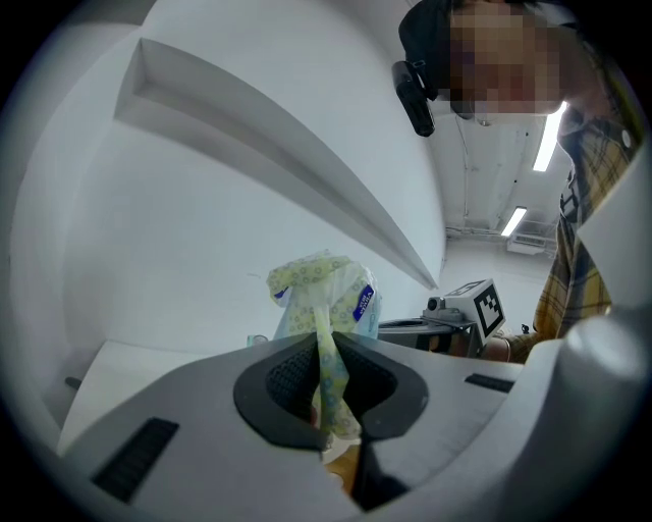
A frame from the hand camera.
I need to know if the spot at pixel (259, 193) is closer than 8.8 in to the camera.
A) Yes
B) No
B
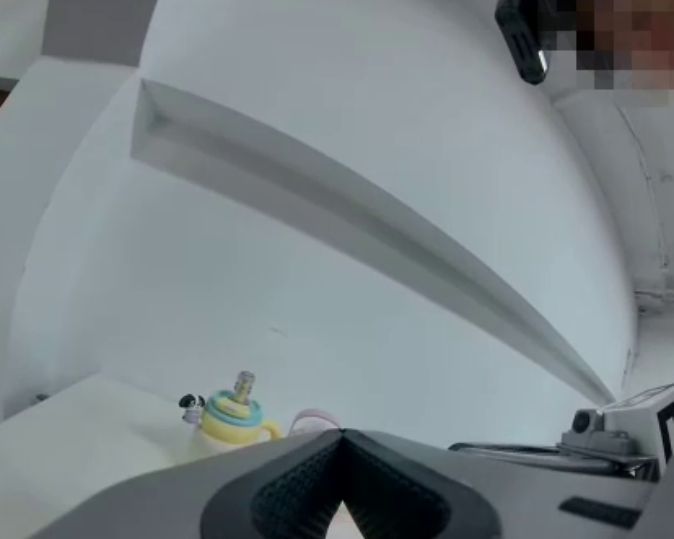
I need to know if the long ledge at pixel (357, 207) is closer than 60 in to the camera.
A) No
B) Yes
B
